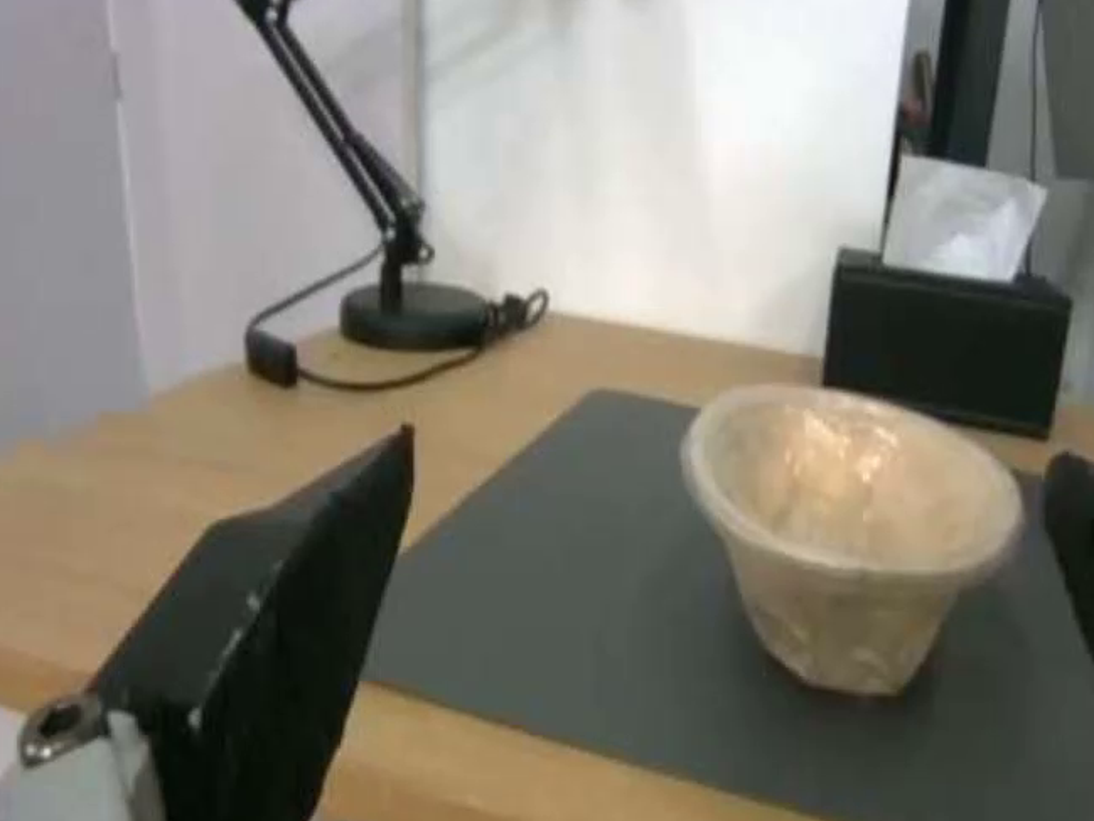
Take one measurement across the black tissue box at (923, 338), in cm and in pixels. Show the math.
Actual size ≈ 19.3 cm
Edge pixels: (829, 324), (1060, 360)
Size in the image = √((1060 − 829)² + (360 − 324)²) = 234 px
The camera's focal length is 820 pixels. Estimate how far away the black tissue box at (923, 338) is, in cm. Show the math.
Depth = focal length × actual size ÷ size in the image = 820 × 19.3 ÷ 234 = 67.6 cm
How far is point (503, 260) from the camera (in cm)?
96.7
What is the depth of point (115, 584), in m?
0.394
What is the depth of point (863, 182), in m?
0.844
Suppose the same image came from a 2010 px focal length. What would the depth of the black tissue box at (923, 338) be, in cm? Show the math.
Depth = focal length × actual size ÷ size in the image = 2010 × 19.3 ÷ 234 = 165.8 cm
